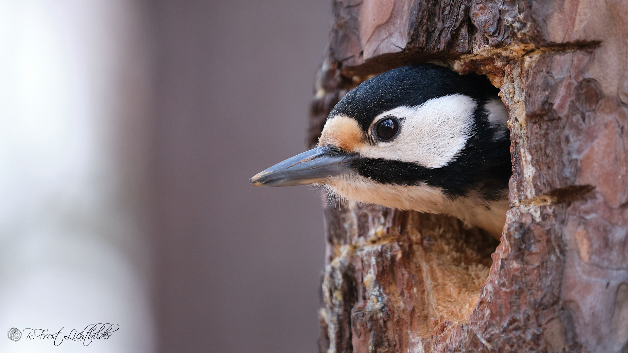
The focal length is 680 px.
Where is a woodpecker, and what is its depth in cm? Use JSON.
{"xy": [414, 147], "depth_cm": 16.4}
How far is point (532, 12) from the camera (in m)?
0.14
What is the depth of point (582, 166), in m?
0.13
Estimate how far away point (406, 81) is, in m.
0.17
